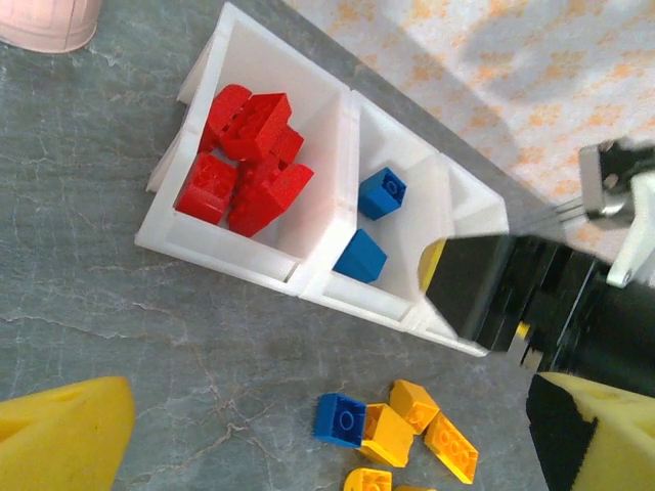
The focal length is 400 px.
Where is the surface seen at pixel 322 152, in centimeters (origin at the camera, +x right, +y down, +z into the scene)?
(0.0, -7.6, 32.7)

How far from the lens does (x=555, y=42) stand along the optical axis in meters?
0.533

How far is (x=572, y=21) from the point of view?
508 millimetres

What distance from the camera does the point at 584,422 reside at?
73mm

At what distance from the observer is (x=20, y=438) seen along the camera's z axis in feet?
0.213

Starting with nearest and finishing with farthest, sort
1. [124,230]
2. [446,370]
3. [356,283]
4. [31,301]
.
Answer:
[31,301]
[124,230]
[356,283]
[446,370]

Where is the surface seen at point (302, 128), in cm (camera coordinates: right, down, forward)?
(-1.8, -10.8, 36.7)

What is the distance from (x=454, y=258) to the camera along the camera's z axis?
8.54 inches

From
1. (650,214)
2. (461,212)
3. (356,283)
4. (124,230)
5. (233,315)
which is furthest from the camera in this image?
(461,212)

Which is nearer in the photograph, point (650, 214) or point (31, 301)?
point (650, 214)

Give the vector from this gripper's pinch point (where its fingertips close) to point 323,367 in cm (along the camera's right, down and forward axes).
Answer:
(0.0, 6.5, 23.7)

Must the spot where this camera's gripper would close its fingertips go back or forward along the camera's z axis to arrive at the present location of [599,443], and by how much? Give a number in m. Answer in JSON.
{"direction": "back", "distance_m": 0.024}

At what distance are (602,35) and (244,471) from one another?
64.8 centimetres

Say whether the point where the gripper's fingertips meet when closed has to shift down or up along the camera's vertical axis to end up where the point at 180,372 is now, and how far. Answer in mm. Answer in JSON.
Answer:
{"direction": "down", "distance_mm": 47}

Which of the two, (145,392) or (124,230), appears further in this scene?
(124,230)

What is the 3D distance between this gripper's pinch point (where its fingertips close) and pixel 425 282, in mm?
148

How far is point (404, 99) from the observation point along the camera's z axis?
577 mm

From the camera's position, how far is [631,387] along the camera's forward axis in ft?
0.561

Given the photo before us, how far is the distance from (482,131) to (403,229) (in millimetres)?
380

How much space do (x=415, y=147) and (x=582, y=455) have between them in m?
0.354

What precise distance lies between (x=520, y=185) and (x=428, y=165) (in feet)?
1.429

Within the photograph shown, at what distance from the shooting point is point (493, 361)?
48.9 centimetres

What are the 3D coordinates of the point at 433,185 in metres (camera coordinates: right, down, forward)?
(0.108, -0.059, 0.390)

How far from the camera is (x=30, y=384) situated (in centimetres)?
21.0

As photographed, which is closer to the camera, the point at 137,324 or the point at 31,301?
the point at 31,301

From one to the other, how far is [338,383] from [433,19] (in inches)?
18.19

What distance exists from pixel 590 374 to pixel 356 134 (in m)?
0.232
